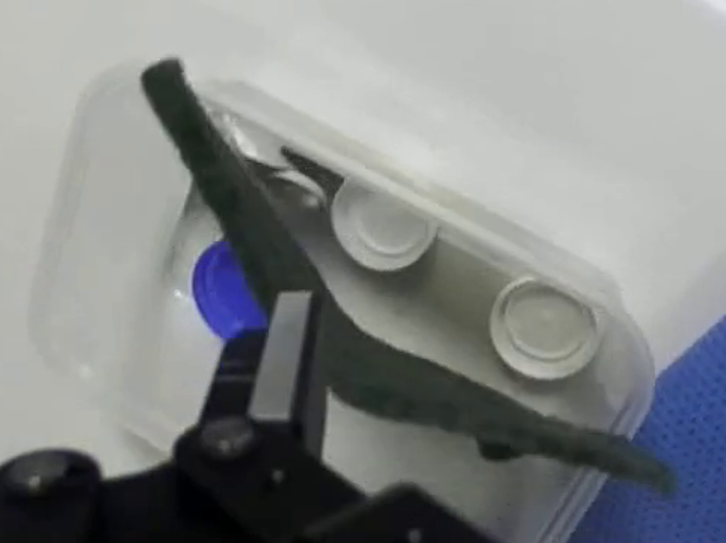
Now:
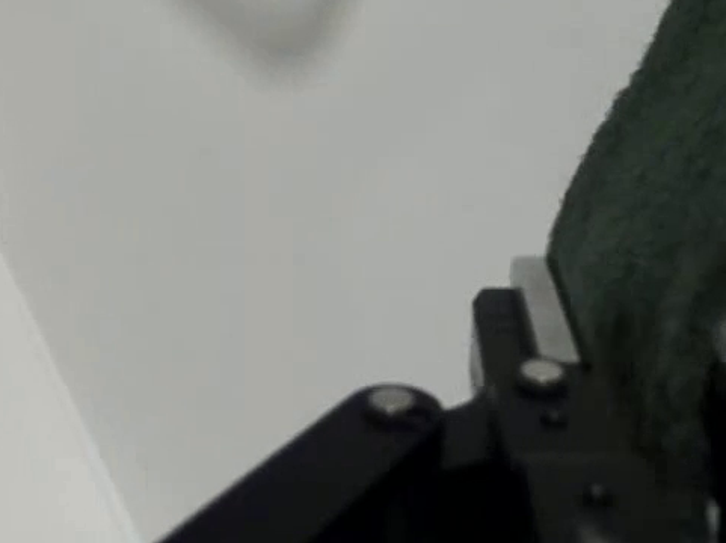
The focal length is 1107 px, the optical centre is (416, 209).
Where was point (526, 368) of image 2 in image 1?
on the gripper
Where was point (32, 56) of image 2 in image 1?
out of view
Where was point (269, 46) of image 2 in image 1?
out of view
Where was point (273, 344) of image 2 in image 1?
out of view
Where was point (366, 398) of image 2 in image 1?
on the gripper
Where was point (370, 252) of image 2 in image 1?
out of view
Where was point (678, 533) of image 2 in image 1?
on the gripper
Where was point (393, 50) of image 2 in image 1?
out of view
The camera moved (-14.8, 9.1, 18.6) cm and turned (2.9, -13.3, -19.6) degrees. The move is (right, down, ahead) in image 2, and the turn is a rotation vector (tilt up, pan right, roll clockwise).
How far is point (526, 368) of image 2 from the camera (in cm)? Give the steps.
Match in image 1: it moves with the camera, so can't triangulate
Depth by eye ~ 12.9 cm
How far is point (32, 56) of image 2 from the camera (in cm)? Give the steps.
Match in image 1: out of view, so can't triangulate
Depth by eye ~ 48.1 cm
